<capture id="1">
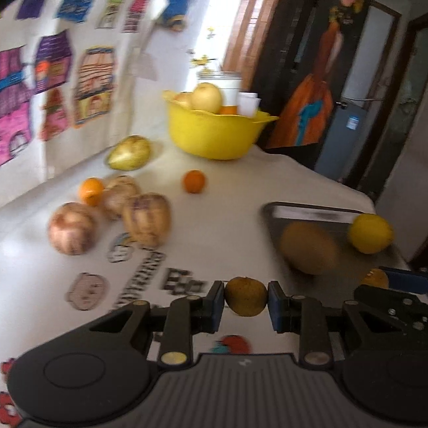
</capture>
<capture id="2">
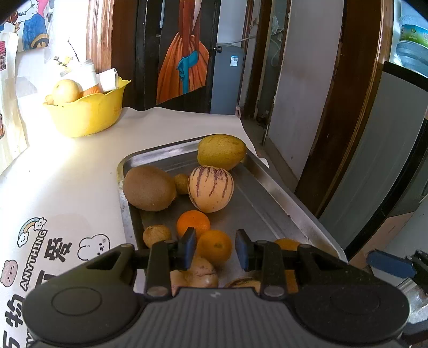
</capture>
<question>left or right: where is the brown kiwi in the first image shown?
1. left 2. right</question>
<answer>2. right</answer>
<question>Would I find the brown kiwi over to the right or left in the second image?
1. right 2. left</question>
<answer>2. left</answer>
